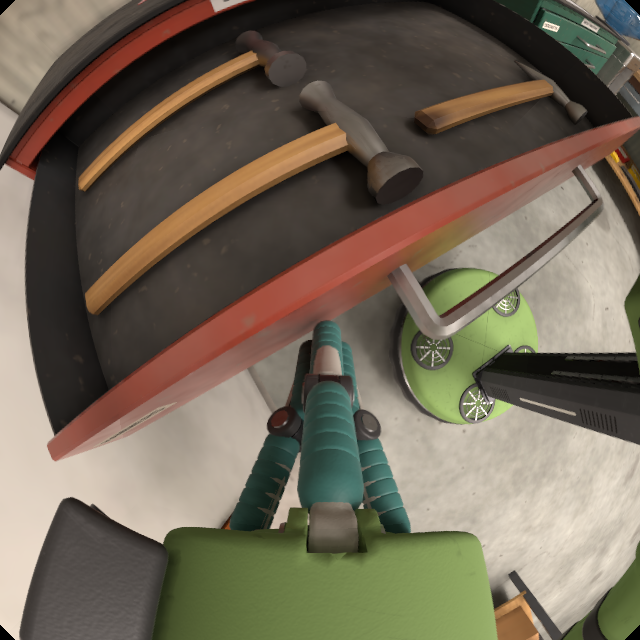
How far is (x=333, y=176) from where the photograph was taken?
17.6cm

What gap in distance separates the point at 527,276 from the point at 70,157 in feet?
1.72

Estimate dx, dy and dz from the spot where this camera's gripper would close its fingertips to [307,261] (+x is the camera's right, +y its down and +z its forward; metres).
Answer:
(-0.007, -0.037, -0.041)

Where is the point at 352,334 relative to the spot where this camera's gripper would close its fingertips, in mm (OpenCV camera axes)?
(122, 38, 890)

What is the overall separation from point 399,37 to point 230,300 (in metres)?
0.39

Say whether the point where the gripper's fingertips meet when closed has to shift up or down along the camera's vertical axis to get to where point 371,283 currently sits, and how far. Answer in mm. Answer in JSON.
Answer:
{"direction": "up", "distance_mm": 35}

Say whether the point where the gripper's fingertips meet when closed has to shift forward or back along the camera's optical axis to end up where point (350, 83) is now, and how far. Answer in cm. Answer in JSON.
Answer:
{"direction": "forward", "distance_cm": 5.7}

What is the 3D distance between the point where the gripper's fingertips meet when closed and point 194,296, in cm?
11.0

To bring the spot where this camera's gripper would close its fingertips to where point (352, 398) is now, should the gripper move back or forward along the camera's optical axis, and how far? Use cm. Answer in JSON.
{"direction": "back", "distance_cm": 4.8}

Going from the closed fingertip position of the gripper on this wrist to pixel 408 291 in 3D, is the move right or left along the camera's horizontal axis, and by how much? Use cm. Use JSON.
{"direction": "right", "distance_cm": 3.8}

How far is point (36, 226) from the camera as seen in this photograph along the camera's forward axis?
14.1cm

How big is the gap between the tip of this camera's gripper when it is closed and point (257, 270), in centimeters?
8.1

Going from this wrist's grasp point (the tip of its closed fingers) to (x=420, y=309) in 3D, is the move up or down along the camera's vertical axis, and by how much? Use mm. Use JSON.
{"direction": "up", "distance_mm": 22}

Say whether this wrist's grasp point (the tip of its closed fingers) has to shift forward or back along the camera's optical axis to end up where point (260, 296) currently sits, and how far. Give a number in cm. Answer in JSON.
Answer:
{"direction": "back", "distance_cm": 4.1}

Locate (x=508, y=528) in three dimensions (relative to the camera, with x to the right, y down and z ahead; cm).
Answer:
(99.2, 109.7, 83.8)

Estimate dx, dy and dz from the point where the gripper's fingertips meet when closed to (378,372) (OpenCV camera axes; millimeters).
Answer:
(222, 185, 866)

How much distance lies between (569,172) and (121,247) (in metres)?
0.39

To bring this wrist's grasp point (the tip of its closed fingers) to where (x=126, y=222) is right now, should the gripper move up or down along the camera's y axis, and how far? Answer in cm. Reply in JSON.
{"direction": "up", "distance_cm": 10.9}

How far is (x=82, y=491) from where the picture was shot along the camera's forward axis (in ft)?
0.64

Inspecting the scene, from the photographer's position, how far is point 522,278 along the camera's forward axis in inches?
4.47
